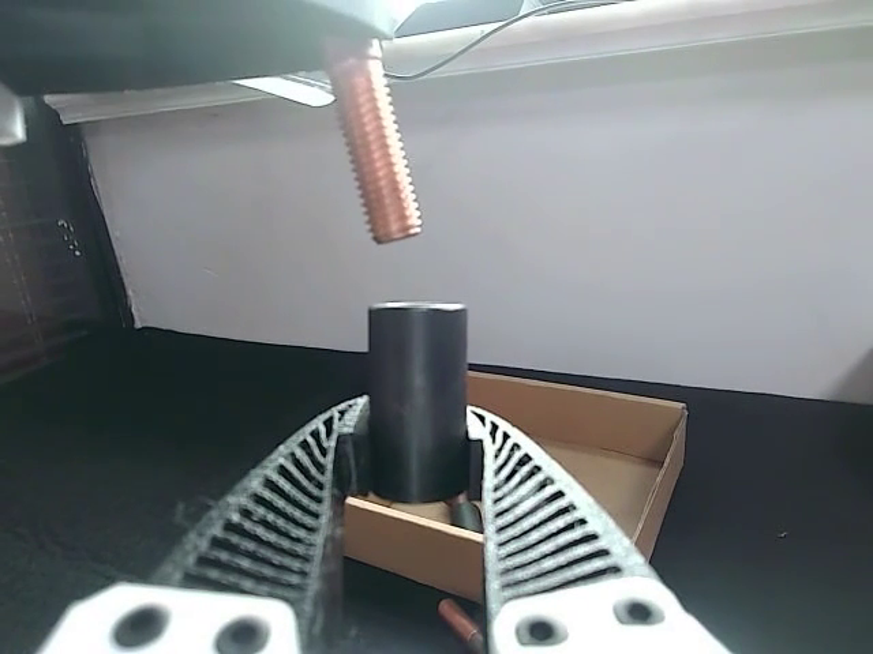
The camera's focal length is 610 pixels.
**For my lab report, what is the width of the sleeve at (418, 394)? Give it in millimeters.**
19 millimeters.

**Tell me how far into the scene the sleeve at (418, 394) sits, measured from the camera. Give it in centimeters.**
11.5 centimeters.

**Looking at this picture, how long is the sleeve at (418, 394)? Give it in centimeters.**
3.8 centimeters.

